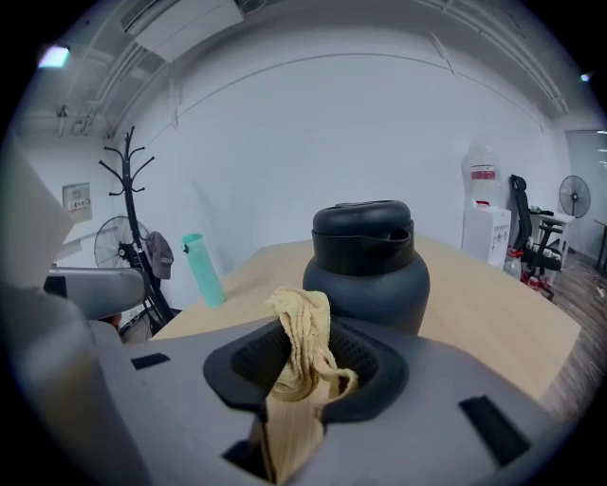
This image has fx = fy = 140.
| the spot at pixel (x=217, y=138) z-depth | 37.2 in. |
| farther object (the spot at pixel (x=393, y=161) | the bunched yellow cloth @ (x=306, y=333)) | The spot at pixel (x=393, y=161). |
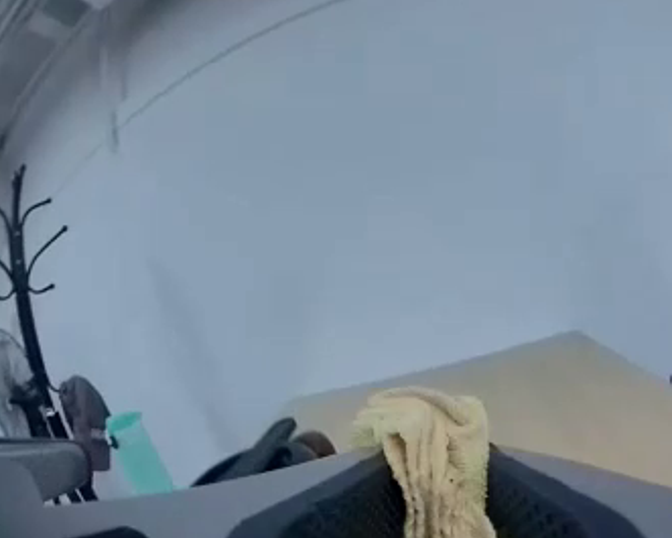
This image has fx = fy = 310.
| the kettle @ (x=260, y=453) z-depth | 8.2 in. |
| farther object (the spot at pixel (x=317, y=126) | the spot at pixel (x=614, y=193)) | The spot at pixel (x=317, y=126). |
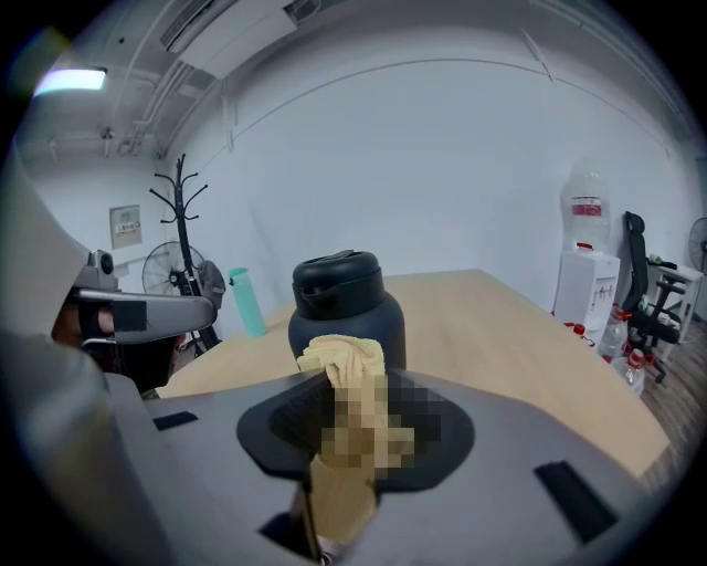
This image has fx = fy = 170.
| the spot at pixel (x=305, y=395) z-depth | 2.9 in. |
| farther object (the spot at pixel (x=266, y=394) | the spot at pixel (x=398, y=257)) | The spot at pixel (x=398, y=257). |
